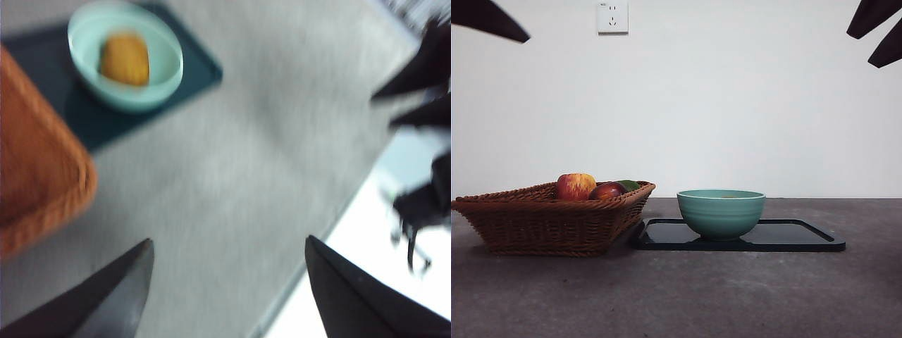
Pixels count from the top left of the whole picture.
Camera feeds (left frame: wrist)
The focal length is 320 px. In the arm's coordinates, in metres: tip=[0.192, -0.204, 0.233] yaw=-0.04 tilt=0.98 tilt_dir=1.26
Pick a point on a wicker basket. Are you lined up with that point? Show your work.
Wicker basket: pixel (36, 155)
Spot straight below the gripper: (144, 322)
Offset right in the picture ≈ -0.122 m
Offset up in the picture ≈ 0.127 m
Picture right, in the arm's axes = (cos(yaw), sin(yaw)) = (cos(-0.04), sin(-0.04)) = (0.999, -0.040)
Picture up, in the arm's axes = (-sin(yaw), cos(yaw)) = (0.040, 0.999)
Move = offset right × picture right + offset up × picture up = -0.122 × (0.999, -0.040) + 0.127 × (0.040, 0.999) = (-0.117, 0.132) m
New position = tip + move = (0.192, -0.204) + (-0.117, 0.132) = (0.075, -0.072) m
Distance to move = √((-0.117)² + 0.132²) = 0.176 m
Lined up (within 0.02 m)? 0.176 ≥ 0.02, so no
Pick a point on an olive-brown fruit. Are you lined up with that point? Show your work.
Olive-brown fruit: pixel (125, 60)
Spot straight below the gripper: (144, 322)
Offset right in the picture ≈ -0.067 m
Offset up in the picture ≈ 0.254 m
Picture right, in the arm's axes = (cos(yaw), sin(yaw)) = (cos(-0.04), sin(-0.04)) = (0.999, -0.040)
Picture up, in the arm's axes = (-sin(yaw), cos(yaw)) = (0.040, 0.999)
Move = offset right × picture right + offset up × picture up = -0.067 × (0.999, -0.040) + 0.254 × (0.040, 0.999) = (-0.057, 0.256) m
New position = tip + move = (0.192, -0.204) + (-0.057, 0.256) = (0.135, 0.052) m
Distance to move = √((-0.057)² + 0.256²) = 0.262 m
Lined up (within 0.02 m)? 0.262 ≥ 0.02, so no
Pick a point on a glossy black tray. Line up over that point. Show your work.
Glossy black tray: pixel (201, 70)
Spot straight below the gripper: (144, 322)
Offset right in the picture ≈ 0.030 m
Offset up in the picture ≈ 0.331 m
Picture right, in the arm's axes = (cos(yaw), sin(yaw)) = (cos(-0.04), sin(-0.04)) = (0.999, -0.040)
Picture up, in the arm's axes = (-sin(yaw), cos(yaw)) = (0.040, 0.999)
Move = offset right × picture right + offset up × picture up = 0.030 × (0.999, -0.040) + 0.331 × (0.040, 0.999) = (0.043, 0.329) m
New position = tip + move = (0.192, -0.204) + (0.043, 0.329) = (0.235, 0.125) m
Distance to move = √(0.043² + 0.329²) = 0.332 m
Already lined up (within 0.02 m)? 0.332 ≥ 0.02, so no
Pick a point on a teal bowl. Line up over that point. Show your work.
Teal bowl: pixel (167, 75)
Spot straight below the gripper: (144, 322)
Offset right in the picture ≈ -0.019 m (as if seen from straight overhead; perspective puts the point's pixel right of the landing spot)
Offset up in the picture ≈ 0.269 m
Picture right, in the arm's axes = (cos(yaw), sin(yaw)) = (cos(-0.04), sin(-0.04)) = (0.999, -0.040)
Picture up, in the arm's axes = (-sin(yaw), cos(yaw)) = (0.040, 0.999)
Move = offset right × picture right + offset up × picture up = -0.019 × (0.999, -0.040) + 0.269 × (0.040, 0.999) = (-0.008, 0.269) m
New position = tip + move = (0.192, -0.204) + (-0.008, 0.269) = (0.184, 0.065) m
Distance to move = √((-0.008)² + 0.269²) = 0.269 m
Already lined up (within 0.02 m)? 0.269 ≥ 0.02, so no
